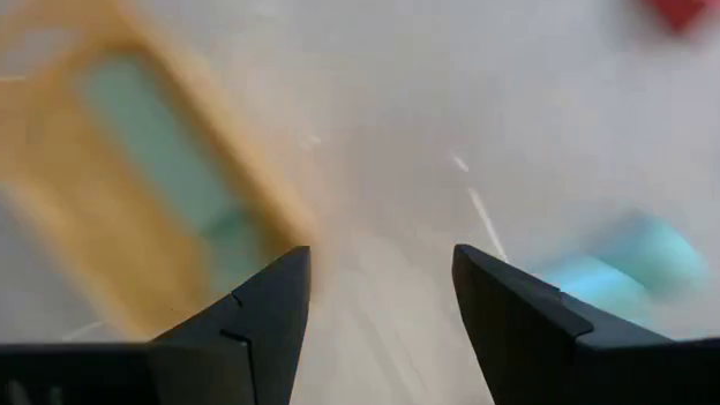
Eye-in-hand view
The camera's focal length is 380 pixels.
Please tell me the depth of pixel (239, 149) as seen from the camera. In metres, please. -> 0.200 metres
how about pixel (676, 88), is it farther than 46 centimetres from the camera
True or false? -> false
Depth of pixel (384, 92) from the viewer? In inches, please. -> 7.8 inches
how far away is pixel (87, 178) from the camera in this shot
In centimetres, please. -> 19.3 centimetres
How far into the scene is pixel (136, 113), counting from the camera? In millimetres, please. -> 185 millimetres
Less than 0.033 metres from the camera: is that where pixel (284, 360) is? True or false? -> false
